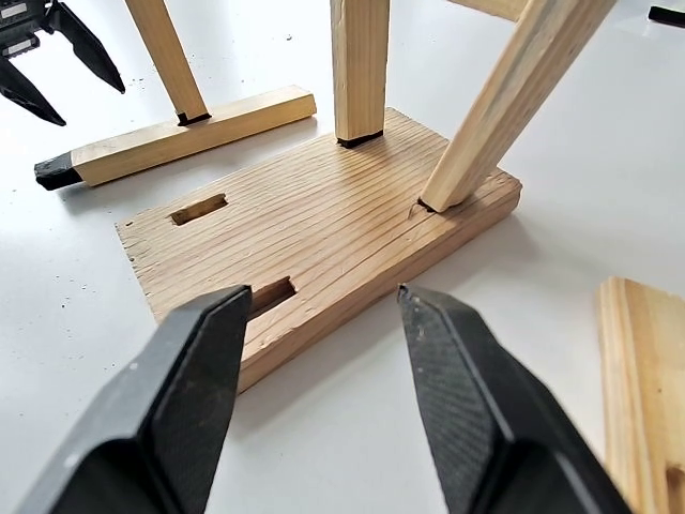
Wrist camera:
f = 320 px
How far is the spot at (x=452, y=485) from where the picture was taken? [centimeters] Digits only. 6.7
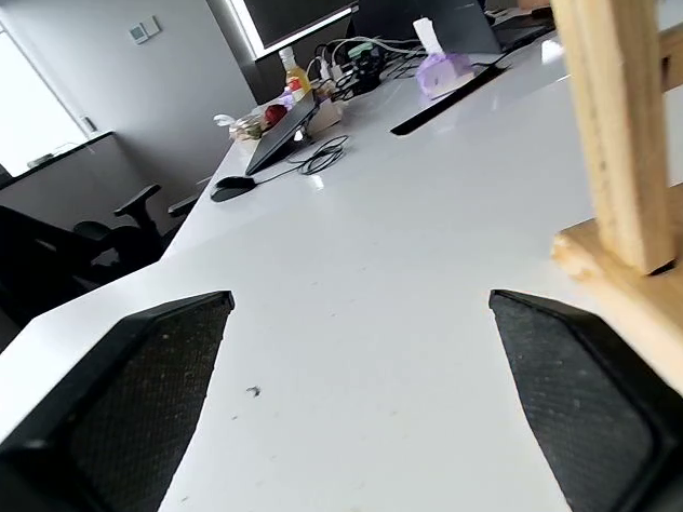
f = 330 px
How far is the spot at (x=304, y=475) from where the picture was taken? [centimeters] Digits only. 19.3
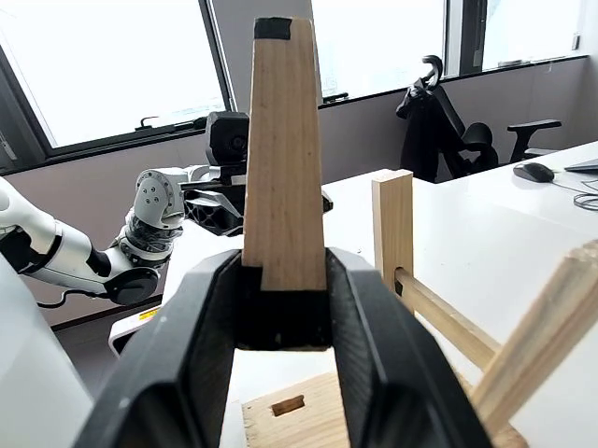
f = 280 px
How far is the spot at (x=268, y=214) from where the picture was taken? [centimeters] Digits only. 10.0
